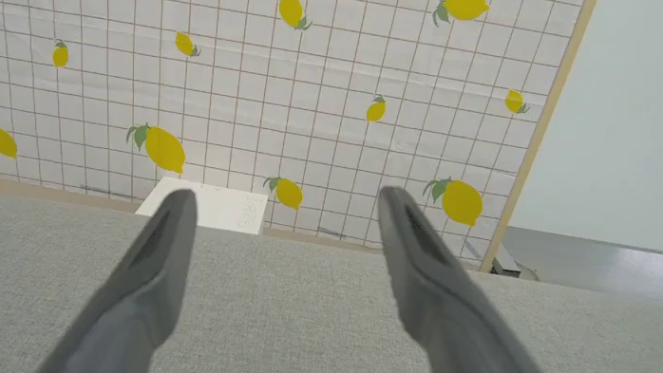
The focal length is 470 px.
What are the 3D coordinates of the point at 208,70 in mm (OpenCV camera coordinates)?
(-224, -213, 814)

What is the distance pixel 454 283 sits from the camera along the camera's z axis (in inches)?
3.14

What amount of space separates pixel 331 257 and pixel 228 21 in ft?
1.780

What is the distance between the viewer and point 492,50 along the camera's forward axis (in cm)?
81.6

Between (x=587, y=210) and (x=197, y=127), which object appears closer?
(x=197, y=127)

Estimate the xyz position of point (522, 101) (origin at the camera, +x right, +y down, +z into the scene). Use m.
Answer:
(0.333, -0.152, 0.856)

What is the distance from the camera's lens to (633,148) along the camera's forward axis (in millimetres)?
1098

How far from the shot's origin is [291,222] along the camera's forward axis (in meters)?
0.956

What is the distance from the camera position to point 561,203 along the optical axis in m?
1.156

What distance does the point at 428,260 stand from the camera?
0.085m

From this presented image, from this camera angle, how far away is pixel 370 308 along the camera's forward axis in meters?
0.346

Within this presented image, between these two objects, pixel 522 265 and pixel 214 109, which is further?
pixel 522 265

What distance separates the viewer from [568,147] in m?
1.093

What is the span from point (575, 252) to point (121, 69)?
1124 mm

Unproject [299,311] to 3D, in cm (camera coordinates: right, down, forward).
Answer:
(-2.3, 8.7, 32.4)

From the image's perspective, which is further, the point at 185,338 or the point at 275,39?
the point at 275,39

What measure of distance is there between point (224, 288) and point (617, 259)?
1200mm

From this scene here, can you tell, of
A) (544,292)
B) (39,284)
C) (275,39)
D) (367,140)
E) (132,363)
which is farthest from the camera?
(367,140)

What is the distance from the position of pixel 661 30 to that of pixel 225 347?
1.091 m

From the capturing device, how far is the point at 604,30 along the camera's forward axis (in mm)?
982

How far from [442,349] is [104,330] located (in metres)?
0.052

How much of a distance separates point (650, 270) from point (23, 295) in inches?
53.67

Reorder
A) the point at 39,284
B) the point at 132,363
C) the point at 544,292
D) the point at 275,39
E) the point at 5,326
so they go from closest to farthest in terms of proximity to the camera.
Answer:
the point at 132,363 → the point at 5,326 → the point at 39,284 → the point at 544,292 → the point at 275,39
